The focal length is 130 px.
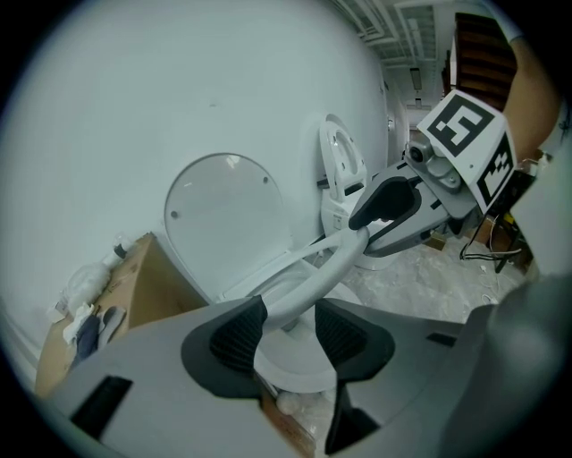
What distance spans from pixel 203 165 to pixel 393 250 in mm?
405

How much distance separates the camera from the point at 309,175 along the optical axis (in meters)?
0.836

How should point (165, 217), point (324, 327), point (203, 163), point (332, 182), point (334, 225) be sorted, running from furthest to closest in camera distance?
point (334, 225) → point (332, 182) → point (203, 163) → point (165, 217) → point (324, 327)

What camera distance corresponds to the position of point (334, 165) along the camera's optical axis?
2.243 ft

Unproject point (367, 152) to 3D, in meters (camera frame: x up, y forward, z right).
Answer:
(0.934, 1.366, 0.960)

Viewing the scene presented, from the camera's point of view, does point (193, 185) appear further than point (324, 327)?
Yes

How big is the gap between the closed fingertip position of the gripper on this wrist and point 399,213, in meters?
0.187

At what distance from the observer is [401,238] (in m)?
0.112

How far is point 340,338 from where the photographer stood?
0.063m

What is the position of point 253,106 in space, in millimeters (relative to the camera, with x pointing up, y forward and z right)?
(561, 474, -159)

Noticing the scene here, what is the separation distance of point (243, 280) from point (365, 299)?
70.3cm

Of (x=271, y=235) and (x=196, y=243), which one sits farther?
(x=271, y=235)

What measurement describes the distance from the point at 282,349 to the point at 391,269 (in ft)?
2.825

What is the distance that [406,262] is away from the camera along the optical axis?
31.96 inches

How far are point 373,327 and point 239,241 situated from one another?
1.282ft

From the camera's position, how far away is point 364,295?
70.0cm

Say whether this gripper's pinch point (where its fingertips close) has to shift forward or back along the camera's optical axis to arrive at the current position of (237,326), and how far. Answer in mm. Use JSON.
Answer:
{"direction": "back", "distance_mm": 49}

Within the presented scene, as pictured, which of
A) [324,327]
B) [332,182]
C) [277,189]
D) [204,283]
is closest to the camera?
[324,327]

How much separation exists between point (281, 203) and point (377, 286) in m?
0.787

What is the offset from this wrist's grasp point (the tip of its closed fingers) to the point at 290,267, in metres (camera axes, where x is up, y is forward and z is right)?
(-0.084, 0.373, -0.002)

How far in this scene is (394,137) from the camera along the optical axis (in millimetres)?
2205

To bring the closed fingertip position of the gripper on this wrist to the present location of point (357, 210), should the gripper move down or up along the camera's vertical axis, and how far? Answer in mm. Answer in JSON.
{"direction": "up", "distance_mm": 80}

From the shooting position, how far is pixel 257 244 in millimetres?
434

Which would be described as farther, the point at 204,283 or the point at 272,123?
the point at 272,123

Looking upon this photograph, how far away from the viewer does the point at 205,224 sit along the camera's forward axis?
31.7cm

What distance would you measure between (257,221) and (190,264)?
0.750 feet

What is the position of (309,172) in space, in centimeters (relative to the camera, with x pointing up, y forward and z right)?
(37.2, 82.9, 13.8)
